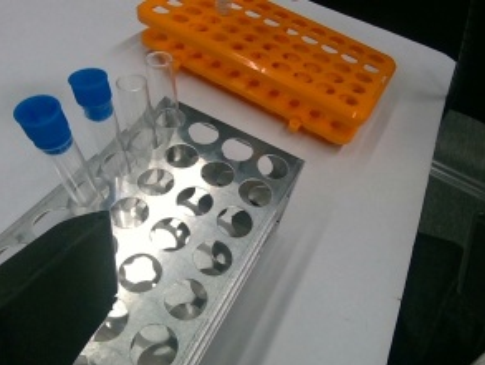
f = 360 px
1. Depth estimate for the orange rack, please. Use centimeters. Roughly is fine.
33
